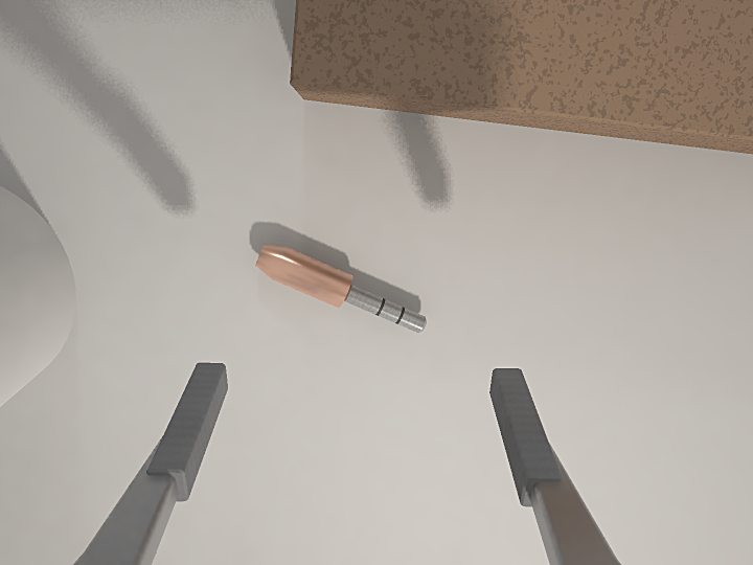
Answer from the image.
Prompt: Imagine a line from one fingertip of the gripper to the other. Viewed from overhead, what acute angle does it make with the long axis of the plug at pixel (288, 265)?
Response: 24 degrees

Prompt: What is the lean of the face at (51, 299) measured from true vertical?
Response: 2 degrees

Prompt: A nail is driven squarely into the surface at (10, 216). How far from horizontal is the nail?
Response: 2 degrees

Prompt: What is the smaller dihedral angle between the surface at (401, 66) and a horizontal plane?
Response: 0 degrees

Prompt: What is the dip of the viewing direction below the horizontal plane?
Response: 77 degrees

